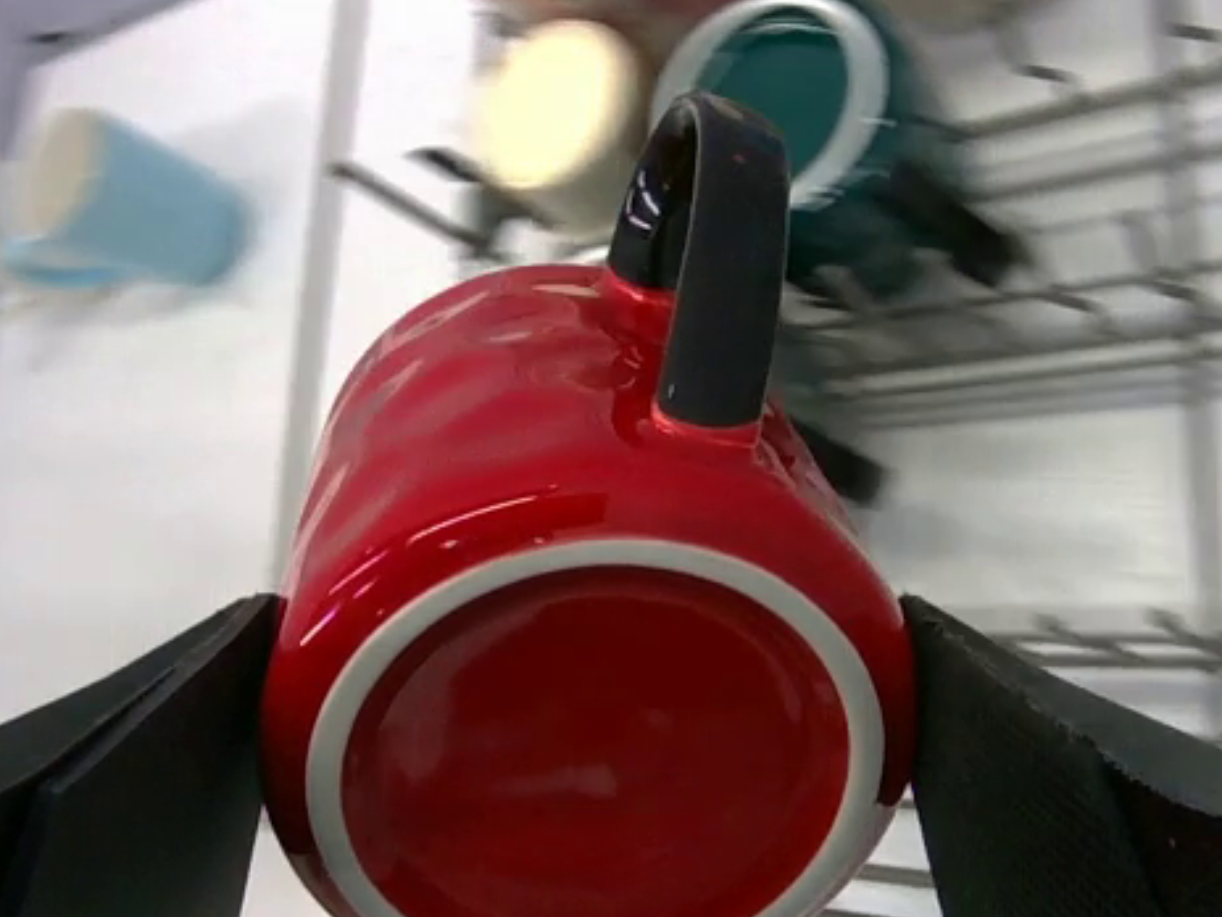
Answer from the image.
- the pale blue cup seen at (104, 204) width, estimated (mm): 93
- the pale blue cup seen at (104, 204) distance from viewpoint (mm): 565
